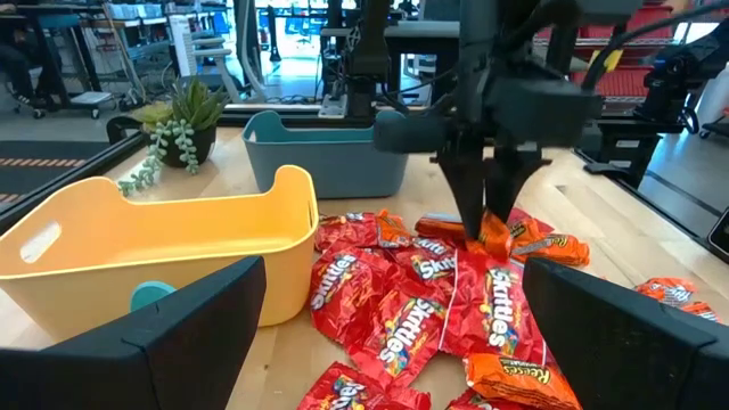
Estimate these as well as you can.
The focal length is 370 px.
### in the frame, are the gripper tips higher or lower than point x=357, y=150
Lower.

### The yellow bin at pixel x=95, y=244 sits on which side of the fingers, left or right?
left

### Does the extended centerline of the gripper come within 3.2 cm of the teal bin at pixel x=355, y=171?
No.

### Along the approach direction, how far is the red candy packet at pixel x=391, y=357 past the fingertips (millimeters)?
102

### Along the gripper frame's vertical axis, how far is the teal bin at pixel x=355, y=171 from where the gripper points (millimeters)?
down 51

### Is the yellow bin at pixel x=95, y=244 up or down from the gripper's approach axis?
down

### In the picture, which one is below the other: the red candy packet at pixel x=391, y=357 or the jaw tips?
The red candy packet at pixel x=391, y=357.

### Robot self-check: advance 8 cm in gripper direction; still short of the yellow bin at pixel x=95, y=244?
Yes.

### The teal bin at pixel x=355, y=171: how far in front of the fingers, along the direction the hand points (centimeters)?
32.7

